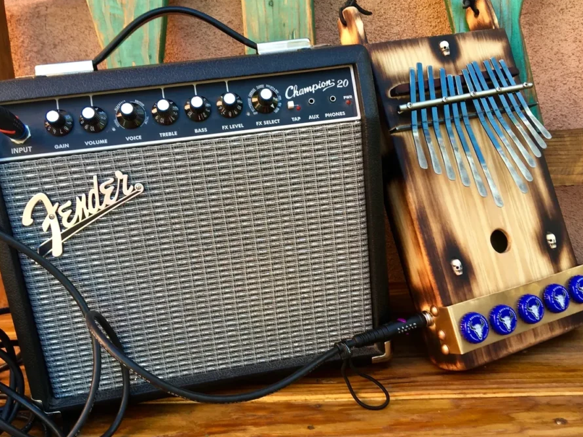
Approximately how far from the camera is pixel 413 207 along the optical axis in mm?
575

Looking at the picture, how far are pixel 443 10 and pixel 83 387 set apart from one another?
2.76 ft

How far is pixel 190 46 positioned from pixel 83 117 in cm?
45

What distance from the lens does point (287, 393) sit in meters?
0.57

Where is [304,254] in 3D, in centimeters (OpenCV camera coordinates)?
(2, 4, 55)

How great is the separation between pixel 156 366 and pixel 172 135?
268mm

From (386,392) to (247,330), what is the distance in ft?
0.58

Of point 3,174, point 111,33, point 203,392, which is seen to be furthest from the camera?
point 111,33

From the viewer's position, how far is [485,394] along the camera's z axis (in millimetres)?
545

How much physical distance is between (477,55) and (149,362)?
23.0 inches

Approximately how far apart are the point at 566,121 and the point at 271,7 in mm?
585

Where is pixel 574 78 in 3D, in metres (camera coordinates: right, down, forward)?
(0.53, -0.26, 0.87)

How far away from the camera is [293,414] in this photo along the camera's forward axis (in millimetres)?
528

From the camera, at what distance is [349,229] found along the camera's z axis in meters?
0.55

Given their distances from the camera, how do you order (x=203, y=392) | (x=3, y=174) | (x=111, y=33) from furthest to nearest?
(x=111, y=33) > (x=203, y=392) > (x=3, y=174)

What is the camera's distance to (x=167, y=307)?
0.53m

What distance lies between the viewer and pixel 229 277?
21.1 inches

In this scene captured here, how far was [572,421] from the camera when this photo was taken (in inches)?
19.4

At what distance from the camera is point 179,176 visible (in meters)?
0.50

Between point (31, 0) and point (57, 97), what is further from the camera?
point (31, 0)

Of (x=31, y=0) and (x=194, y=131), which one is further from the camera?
(x=31, y=0)

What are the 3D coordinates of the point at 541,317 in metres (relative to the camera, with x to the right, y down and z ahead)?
(0.31, 0.12, 0.59)
